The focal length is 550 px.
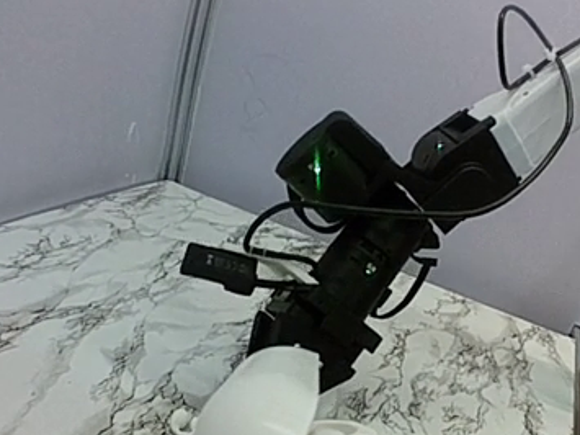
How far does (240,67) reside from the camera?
2.956 ft

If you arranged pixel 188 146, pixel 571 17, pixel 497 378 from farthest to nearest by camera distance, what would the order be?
1. pixel 188 146
2. pixel 571 17
3. pixel 497 378

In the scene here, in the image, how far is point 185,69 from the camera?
0.925 m

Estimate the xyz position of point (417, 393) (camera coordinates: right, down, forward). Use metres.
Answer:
(0.123, 0.170, 0.507)

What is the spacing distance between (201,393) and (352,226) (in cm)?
19.1

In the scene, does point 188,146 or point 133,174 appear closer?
point 133,174

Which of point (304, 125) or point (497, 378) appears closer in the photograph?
point (497, 378)

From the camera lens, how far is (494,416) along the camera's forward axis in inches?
19.22

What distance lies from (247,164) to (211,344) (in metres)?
0.464

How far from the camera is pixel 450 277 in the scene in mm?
799

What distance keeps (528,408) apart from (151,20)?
2.470 ft

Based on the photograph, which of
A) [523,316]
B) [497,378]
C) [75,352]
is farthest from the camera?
[523,316]

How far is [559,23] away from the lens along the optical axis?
0.653m

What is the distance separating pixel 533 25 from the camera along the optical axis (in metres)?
0.665

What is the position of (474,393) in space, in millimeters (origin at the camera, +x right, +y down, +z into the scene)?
(187, 179, 522)

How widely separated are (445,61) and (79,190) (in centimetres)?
57.6

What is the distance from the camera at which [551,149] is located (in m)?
0.386

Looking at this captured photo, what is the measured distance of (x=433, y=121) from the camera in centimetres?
76.9

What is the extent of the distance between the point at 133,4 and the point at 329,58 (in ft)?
1.022

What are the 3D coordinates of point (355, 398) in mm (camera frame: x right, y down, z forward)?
(59, 164, 481)

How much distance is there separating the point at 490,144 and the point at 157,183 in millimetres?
644

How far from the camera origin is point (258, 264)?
0.395 metres

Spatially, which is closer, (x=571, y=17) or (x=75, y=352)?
(x=75, y=352)
